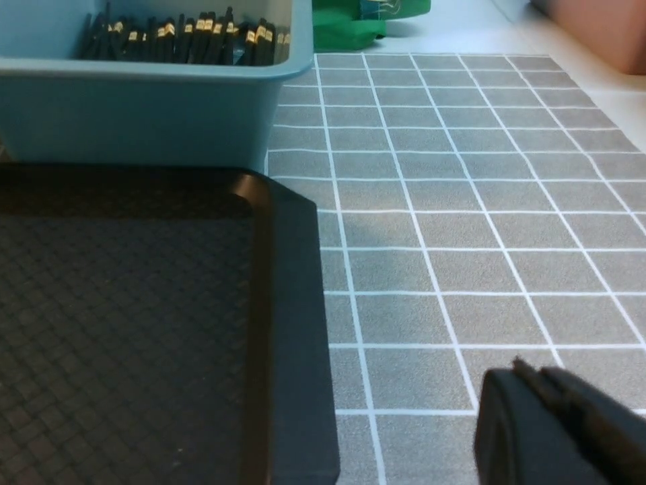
For the log: distance between the grey table at 499,223 and point 278,110?
A) 8.8 cm
B) 13.6 cm
C) 21.1 cm
Answer: C) 21.1 cm
How much distance lies between point 455,374 and the reddish box at 620,30, point to point?
A) 45.9 cm
B) 132.5 cm
C) 77.9 cm
Answer: A) 45.9 cm
farther from camera: the grey table at 499,223 or point 48,457?
A) point 48,457
B) the grey table at 499,223
Answer: B) the grey table at 499,223
Let me know the depth of the reddish box at 620,30.
A) 60.0 cm
B) 28.0 cm
C) 87.9 cm
D) 41.0 cm
Answer: A) 60.0 cm
how much further back is point 116,43 compared to point 455,374
A) 23.5 cm
B) 11.7 cm
C) 5.8 cm
Answer: A) 23.5 cm
Which is closer: point 221,432, point 278,110?
A) point 221,432
B) point 278,110
Answer: A) point 221,432
